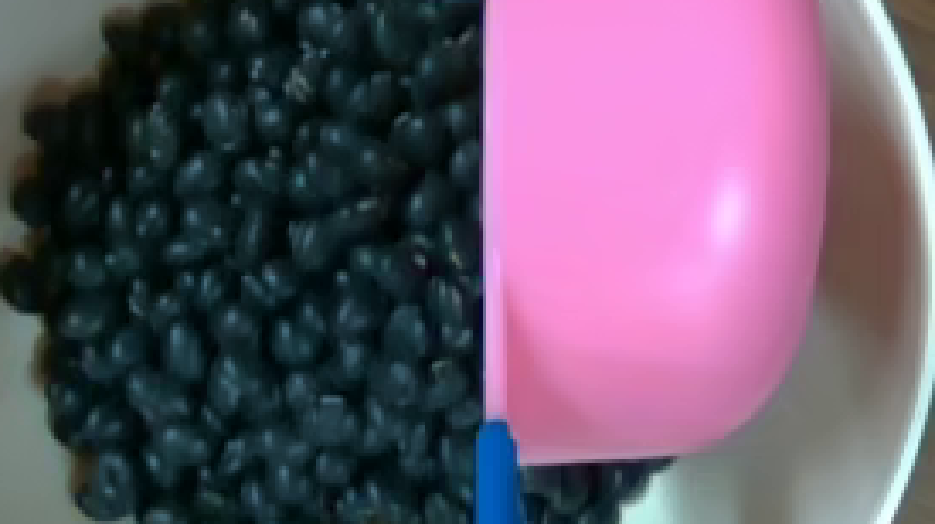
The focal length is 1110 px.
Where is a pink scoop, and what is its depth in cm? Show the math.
Position in the image: (657, 59)
Edges: (487, 144), (827, 144)
Apparent span = 827 - 487 = 340 px
Physical span ≈ 3.7 cm
Depth = focal length * physical span / apparent span = 1110 * 3.7 / 340 = 12.1 cm
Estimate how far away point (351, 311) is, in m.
0.189
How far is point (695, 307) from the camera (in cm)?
11.9
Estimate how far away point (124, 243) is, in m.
0.196
